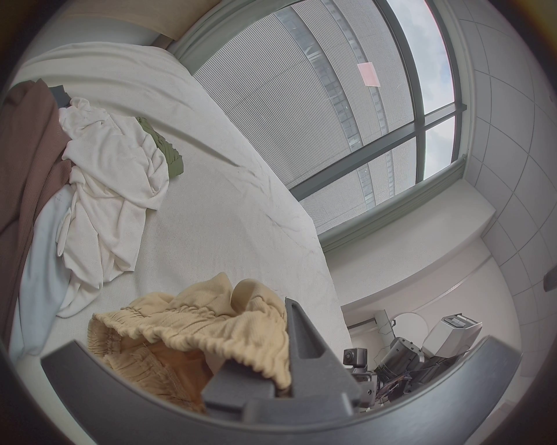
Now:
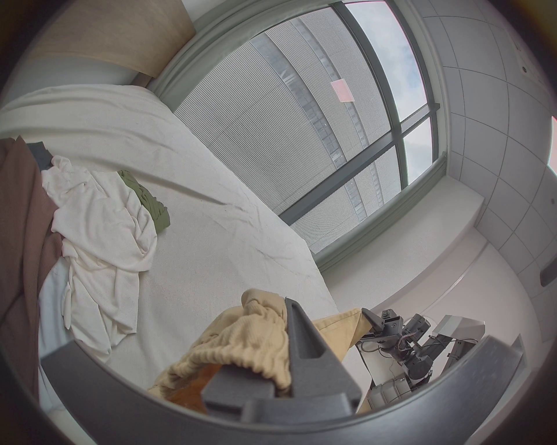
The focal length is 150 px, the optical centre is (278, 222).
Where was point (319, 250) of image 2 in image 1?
[323, 231]
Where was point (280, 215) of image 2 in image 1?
[290, 189]
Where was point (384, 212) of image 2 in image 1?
[395, 203]
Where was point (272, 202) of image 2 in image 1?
[283, 177]
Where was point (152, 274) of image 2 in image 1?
[160, 215]
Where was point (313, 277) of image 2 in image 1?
[316, 254]
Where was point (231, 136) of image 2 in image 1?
[249, 103]
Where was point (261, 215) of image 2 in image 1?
[272, 185]
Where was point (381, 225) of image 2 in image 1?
[390, 216]
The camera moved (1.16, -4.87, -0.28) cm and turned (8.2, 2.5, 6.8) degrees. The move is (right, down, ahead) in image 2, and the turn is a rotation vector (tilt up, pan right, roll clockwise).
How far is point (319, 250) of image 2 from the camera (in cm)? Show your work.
Same point in image 1: (323, 231)
Lens distortion: small
Without the rotation = (323, 231) rotated by (-8.2, -2.5, -6.8) degrees = (319, 248)
Disparity in y = 248 - 250 = -2 px, too small to triangulate
Depth ≈ 192.7 cm
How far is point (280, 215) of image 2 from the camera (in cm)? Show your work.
Same point in image 1: (290, 189)
Lens distortion: small
Without the rotation = (290, 189) rotated by (-8.2, -2.5, -6.8) degrees = (281, 210)
Disparity in y = 210 - 215 = -5 px, too small to triangulate
Depth ≈ 158.8 cm
